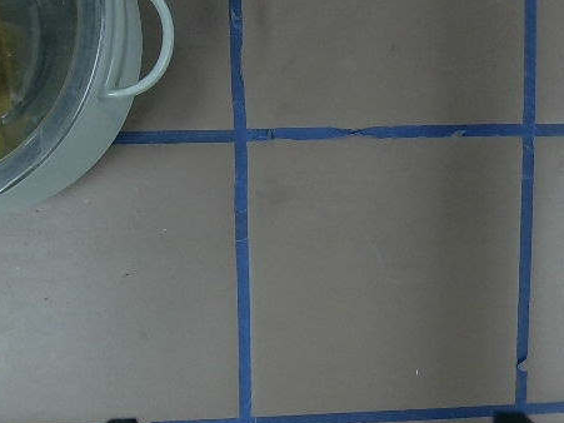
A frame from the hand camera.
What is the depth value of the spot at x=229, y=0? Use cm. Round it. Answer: 45 cm
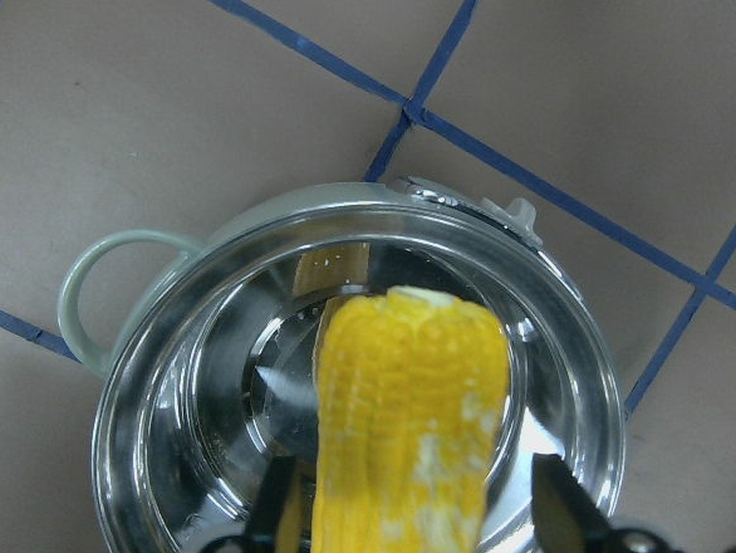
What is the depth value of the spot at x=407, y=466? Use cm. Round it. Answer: 20 cm
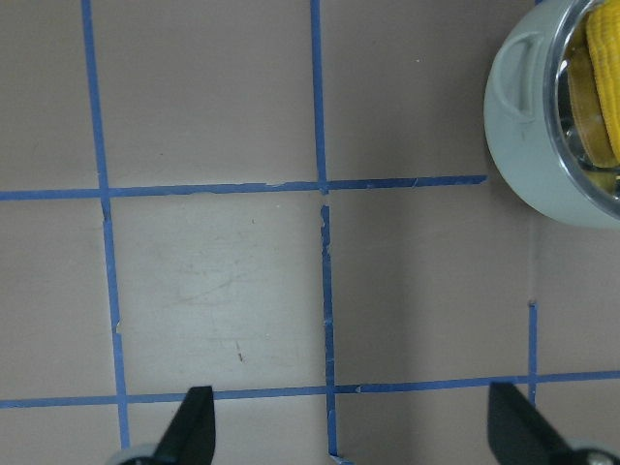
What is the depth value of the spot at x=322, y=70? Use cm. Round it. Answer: 48 cm
